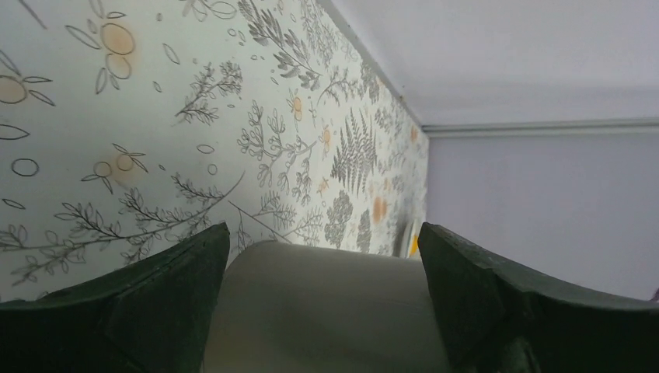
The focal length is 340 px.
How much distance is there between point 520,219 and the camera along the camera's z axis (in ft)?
2.811

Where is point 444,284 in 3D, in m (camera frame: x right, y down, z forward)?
(0.040, 0.033, 0.119)

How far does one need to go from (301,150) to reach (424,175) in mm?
679

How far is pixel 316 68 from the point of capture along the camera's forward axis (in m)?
0.279

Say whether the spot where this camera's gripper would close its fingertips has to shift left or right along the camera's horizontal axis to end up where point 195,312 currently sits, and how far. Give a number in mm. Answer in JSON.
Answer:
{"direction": "left", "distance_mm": 43}

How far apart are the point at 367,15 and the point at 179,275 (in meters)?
0.345

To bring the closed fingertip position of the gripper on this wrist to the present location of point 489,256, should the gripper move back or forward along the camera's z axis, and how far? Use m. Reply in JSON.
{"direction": "back", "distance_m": 0.050}

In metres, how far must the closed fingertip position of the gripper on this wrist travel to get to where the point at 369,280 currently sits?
0.035

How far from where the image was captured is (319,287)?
167 mm

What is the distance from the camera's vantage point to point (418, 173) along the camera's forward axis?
79.2 centimetres

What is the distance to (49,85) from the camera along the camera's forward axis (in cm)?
10.6

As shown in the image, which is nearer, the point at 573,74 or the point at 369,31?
the point at 369,31

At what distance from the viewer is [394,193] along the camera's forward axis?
22.02 inches

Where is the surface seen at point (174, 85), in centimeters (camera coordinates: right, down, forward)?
(-7.0, -4.7, 14.9)

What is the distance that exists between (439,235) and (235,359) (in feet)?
0.379

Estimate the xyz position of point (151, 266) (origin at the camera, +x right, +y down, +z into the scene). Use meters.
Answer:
(-0.050, 0.021, 0.092)

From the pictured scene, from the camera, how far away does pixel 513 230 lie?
0.863m

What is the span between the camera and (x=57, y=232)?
109 mm

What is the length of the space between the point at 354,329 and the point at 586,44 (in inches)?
18.10

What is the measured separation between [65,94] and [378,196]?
396 mm

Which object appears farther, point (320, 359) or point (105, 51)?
point (320, 359)

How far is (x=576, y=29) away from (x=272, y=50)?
1.178ft

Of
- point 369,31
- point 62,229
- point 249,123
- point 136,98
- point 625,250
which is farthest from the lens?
point 625,250

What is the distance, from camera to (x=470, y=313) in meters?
0.097

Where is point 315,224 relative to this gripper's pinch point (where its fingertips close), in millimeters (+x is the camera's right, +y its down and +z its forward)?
(-11, 11, 141)

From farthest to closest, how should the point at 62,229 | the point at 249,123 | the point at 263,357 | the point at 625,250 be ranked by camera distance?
1. the point at 625,250
2. the point at 249,123
3. the point at 263,357
4. the point at 62,229
